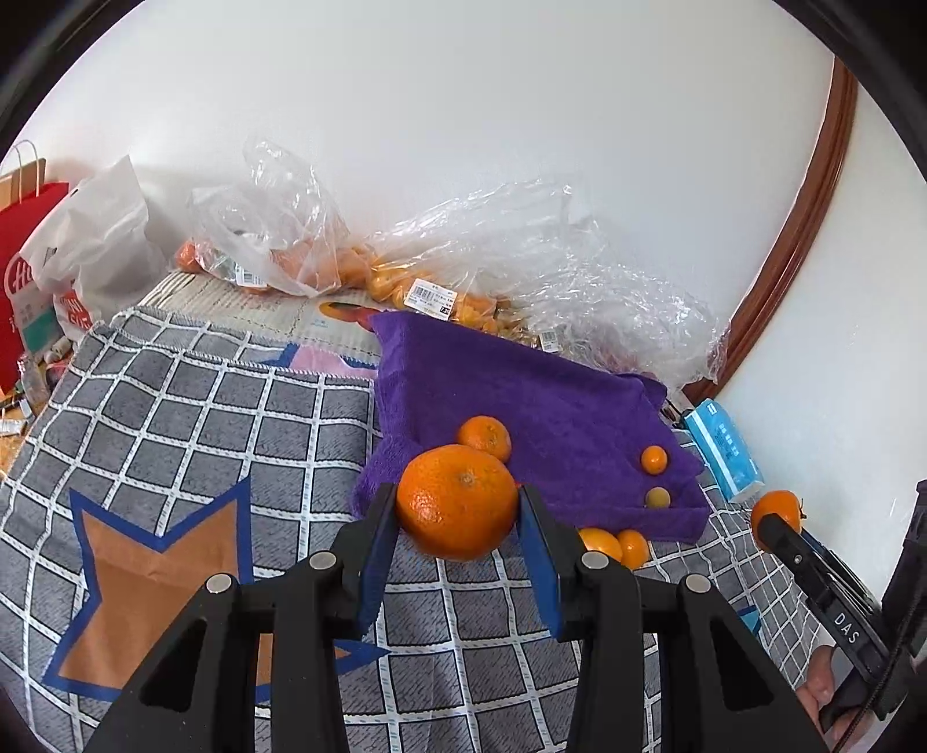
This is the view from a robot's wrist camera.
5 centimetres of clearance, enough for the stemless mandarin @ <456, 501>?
yes

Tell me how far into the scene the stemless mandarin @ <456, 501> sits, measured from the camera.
I'd estimate 9.8 centimetres.

